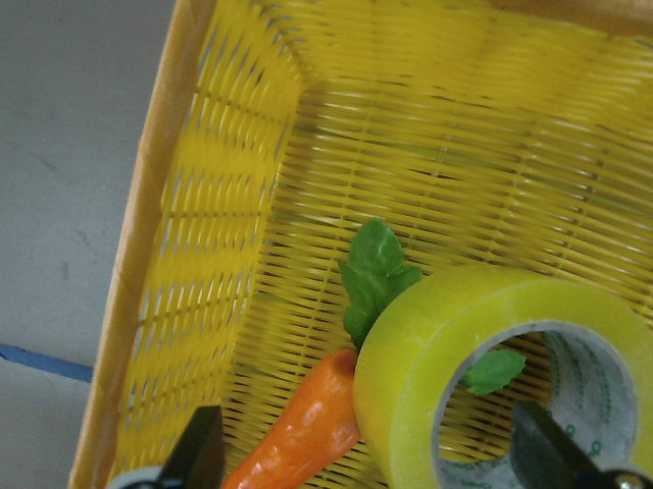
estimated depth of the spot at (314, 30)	7.1 inches
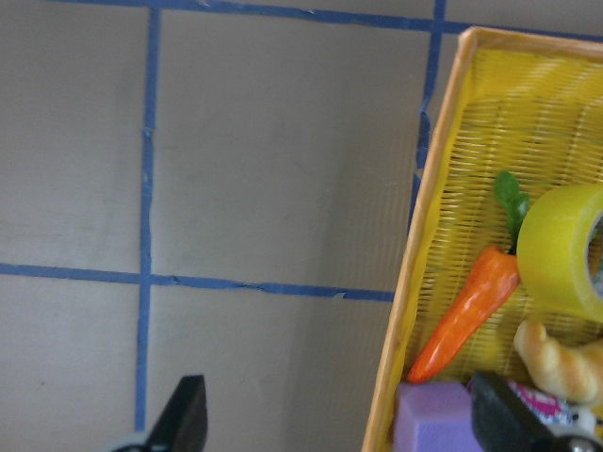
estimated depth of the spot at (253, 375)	16.1 inches
